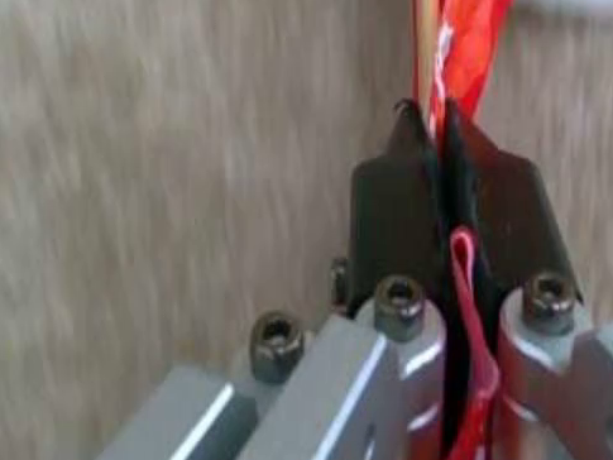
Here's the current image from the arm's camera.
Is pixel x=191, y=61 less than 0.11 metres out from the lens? No.
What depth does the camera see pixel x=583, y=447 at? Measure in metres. Estimated at 0.082 metres.
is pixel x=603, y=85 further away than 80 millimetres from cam Yes.
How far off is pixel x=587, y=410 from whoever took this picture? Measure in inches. That's 3.1 inches.
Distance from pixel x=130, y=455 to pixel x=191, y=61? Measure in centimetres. Around 11.5 centimetres, point to point.
